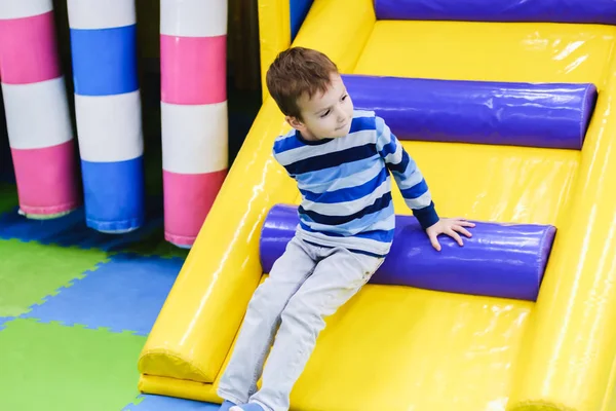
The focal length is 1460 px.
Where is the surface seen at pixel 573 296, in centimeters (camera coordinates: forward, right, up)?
(315, 57, -20)

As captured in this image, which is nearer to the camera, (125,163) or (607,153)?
(607,153)

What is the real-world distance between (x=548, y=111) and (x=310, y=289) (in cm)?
101

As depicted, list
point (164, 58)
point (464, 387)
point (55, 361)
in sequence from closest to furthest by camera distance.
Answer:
point (464, 387), point (55, 361), point (164, 58)

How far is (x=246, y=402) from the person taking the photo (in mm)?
3179

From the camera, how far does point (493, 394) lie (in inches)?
124

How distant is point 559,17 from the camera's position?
4591 millimetres

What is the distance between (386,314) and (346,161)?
0.43 m

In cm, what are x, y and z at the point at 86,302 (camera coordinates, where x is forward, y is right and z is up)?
(437, -66, -29)

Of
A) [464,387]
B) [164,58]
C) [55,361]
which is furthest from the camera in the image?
[164,58]

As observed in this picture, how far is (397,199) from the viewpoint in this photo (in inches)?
155

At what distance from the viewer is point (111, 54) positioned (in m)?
4.74

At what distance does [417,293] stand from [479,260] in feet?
0.71

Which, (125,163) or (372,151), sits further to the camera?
(125,163)

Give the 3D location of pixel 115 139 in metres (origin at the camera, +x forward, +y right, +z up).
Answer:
(4.86, -0.64, 0.22)

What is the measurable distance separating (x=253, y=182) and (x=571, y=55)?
107 cm

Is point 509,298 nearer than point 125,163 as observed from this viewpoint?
Yes

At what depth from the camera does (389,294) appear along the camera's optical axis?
3.54 metres

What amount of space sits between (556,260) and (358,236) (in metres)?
0.45

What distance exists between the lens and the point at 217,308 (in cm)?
356

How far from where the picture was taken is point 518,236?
3418mm

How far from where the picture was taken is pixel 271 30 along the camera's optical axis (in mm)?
4522

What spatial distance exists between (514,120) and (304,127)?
91cm
